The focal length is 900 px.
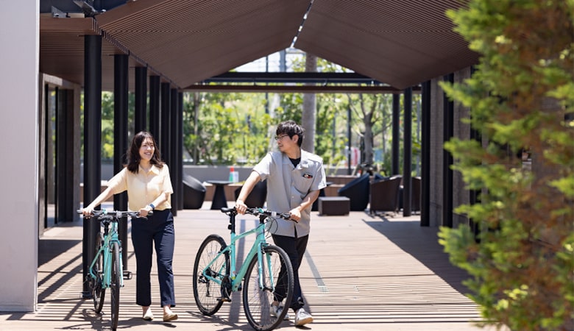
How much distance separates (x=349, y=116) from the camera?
34.2 metres

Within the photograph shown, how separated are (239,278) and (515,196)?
12.5 feet

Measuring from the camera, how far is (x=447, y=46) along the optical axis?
39.6 ft

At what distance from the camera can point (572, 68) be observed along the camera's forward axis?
2912 millimetres

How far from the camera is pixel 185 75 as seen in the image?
16625 millimetres

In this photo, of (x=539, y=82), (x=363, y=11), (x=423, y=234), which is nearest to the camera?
(x=539, y=82)

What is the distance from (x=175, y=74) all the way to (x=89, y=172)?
25.5ft

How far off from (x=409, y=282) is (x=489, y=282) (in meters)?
6.09

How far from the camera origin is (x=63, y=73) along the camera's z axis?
47.7ft

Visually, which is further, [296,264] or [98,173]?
[98,173]

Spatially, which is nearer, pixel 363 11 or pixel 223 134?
pixel 363 11

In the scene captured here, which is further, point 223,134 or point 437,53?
point 223,134

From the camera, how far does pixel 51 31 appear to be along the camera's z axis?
319 inches

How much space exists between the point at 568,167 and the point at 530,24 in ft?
1.61

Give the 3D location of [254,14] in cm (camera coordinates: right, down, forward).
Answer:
(-44, -208, 1241)

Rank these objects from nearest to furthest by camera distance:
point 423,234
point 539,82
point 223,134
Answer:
1. point 539,82
2. point 423,234
3. point 223,134

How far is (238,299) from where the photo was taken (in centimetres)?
806

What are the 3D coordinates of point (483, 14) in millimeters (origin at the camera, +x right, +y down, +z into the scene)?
(651, -500, 2986)

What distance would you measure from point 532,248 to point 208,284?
4.19 meters

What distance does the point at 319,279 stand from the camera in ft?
30.9

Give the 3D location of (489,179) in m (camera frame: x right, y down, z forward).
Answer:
(0.68, 0.05, 3.01)

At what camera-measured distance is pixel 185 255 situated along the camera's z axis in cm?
1152

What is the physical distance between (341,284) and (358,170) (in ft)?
53.8
